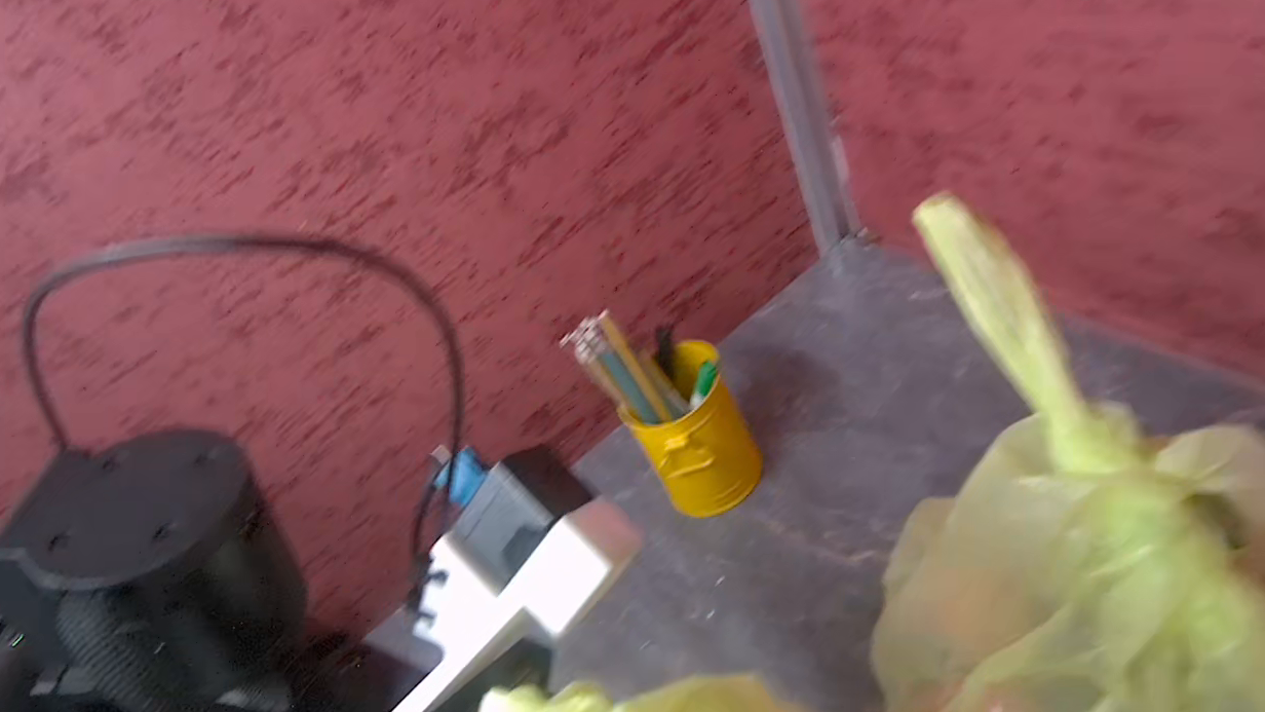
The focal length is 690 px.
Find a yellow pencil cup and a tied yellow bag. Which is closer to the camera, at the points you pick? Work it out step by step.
Yellow pencil cup: pixel (706, 456), depth ≈ 57.2 cm
Tied yellow bag: pixel (1117, 704), depth ≈ 28.2 cm
Comparison: 28.2 < 57.2
Answer: tied yellow bag
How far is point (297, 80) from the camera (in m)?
0.530
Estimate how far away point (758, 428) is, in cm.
66.9
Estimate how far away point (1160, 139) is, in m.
0.465
